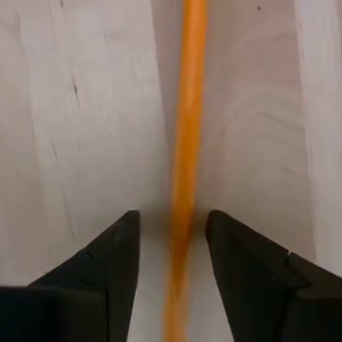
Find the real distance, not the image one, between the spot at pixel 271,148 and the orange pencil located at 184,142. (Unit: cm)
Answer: 2.7
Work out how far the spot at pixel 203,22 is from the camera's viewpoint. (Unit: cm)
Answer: 9.5
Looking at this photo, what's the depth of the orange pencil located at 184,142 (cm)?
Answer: 9.7
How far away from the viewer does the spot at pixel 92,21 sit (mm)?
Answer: 94
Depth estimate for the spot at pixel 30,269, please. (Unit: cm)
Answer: 9.8
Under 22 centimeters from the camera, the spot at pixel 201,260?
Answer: Yep
